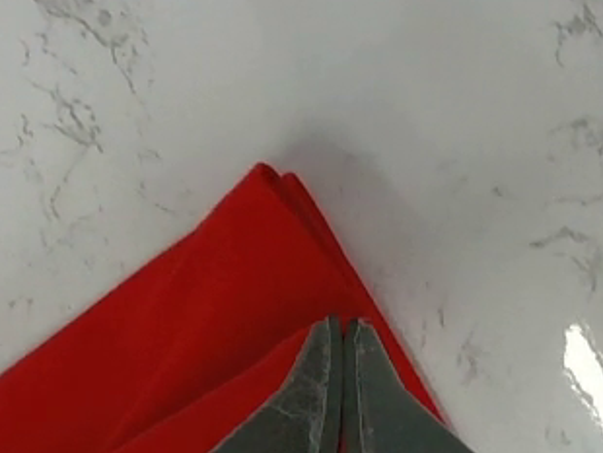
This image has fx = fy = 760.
Check if the point at (279, 446) is closer to camera than the point at (397, 107).
A. No
B. Yes
=> B
How distant is the point at (333, 69) from the point at (279, 446)?
A. 142 mm
B. 101 mm
=> A
Estimate the camera's range to the point at (37, 32).
A. 236 mm
B. 49 mm
C. 108 mm
D. 515 mm
=> A
What's the camera's distance to the point at (236, 170)?
A. 735 mm
B. 219 mm
C. 402 mm
D. 1346 mm
=> B
Range to the point at (218, 426)?
A. 44 mm
B. 97 mm
C. 213 mm
D. 20 mm
=> C
Could you tell me how far apart the point at (236, 170) and the point at (18, 117) really are?
A. 136 mm
B. 72 mm
=> B
how far away is the point at (333, 69) from the camera in this shot
A. 212 mm
B. 44 mm
C. 97 mm
=> A
